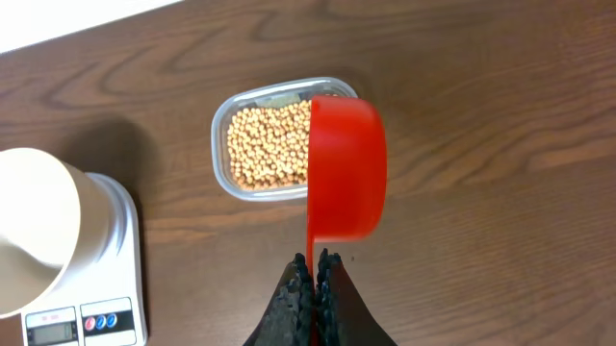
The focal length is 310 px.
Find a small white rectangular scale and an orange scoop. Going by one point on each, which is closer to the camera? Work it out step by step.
Small white rectangular scale: pixel (89, 315), depth ≈ 36.6 cm
Orange scoop: pixel (347, 148), depth ≈ 9.5 cm
Comparison: 9.5 < 36.6
Answer: orange scoop
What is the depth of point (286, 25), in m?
0.429
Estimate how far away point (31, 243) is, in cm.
37.2
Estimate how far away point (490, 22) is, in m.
0.388
